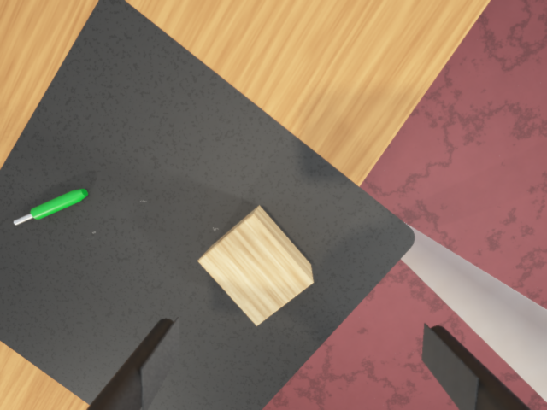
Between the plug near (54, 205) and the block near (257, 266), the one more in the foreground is the block.
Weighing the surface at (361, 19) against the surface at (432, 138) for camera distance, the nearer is the surface at (361, 19).
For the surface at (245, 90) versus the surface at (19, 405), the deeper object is the surface at (19, 405).
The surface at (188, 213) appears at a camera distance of 21 cm.
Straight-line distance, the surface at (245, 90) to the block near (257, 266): 11 cm.
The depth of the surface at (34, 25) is 20 cm.
